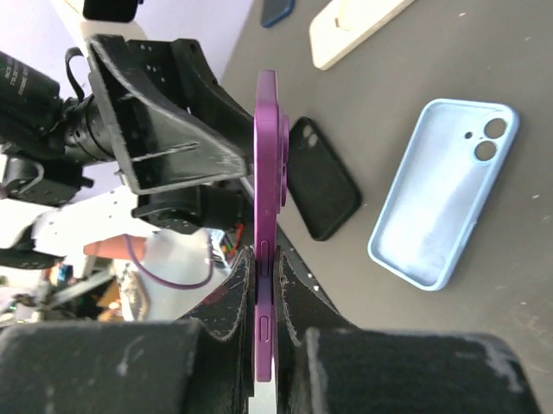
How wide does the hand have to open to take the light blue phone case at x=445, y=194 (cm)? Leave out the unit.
7.8
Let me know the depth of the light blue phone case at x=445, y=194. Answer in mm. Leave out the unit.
275
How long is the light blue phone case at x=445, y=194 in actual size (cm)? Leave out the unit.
15.3
